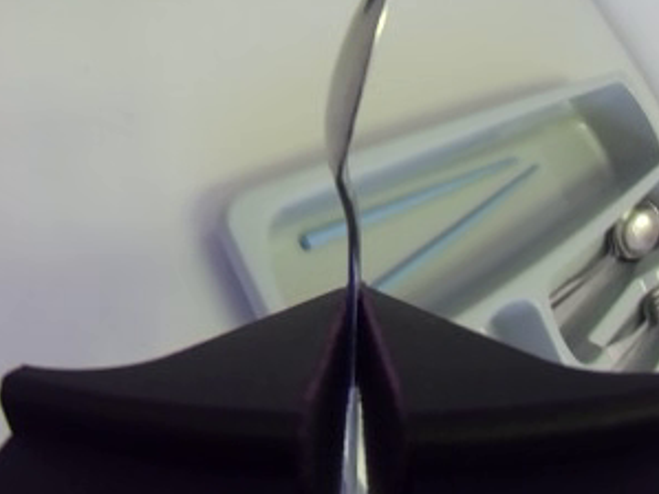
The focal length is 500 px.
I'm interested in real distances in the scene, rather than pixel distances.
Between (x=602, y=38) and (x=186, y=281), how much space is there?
0.54 meters

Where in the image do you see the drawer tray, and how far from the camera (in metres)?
[261, 226], 0.191 metres

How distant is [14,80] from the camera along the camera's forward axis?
0.618ft

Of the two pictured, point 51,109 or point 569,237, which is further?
point 569,237

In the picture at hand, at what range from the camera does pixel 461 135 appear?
240 millimetres

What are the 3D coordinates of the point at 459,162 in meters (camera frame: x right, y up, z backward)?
(0.079, 0.051, -0.295)

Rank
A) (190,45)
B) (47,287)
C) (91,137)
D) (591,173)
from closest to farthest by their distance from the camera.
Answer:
(47,287) → (91,137) → (190,45) → (591,173)

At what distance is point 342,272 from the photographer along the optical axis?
0.24 m

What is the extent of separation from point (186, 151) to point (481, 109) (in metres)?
0.21

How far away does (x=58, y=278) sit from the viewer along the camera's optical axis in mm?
179

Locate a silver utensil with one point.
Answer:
(344, 120)

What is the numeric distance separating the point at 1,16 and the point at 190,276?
162 millimetres

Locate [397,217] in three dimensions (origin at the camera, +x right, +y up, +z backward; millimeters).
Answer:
(36, 16, -264)

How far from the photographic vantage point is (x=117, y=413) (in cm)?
4.2

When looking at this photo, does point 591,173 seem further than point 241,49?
Yes

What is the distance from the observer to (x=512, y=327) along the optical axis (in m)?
0.24

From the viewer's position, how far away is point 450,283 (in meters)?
0.27

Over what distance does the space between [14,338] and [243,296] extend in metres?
0.10

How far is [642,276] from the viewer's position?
0.32 metres
